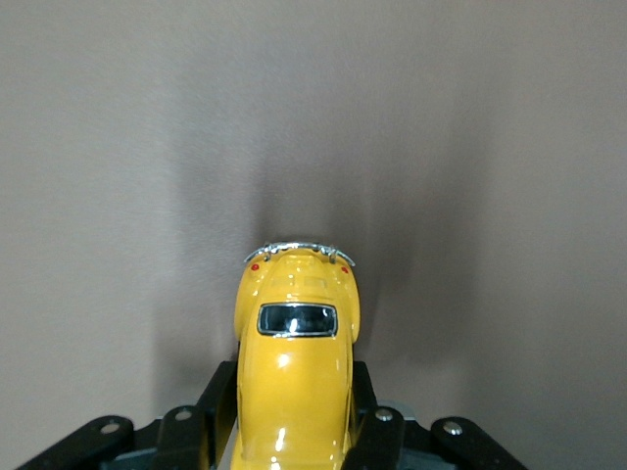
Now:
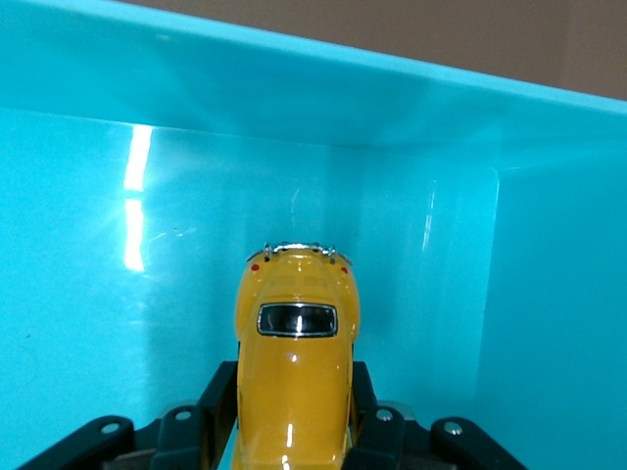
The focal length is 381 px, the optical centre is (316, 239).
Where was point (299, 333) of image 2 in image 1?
moved
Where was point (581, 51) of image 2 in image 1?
out of view
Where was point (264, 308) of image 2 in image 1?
moved
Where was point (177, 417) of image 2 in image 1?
on the gripper
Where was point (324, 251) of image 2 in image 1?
moved
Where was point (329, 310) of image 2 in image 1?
moved
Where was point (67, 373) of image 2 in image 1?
out of view
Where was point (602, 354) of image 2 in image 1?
out of view
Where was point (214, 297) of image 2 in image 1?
out of view
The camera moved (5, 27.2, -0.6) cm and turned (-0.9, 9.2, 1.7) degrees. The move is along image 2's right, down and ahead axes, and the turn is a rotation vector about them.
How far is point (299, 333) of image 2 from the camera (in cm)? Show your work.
In image 1: it moved, so can't triangulate
Estimated depth ≈ 12.6 cm
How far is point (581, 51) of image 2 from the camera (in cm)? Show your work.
In image 1: out of view, so can't triangulate
Estimated depth ≈ 24.4 cm
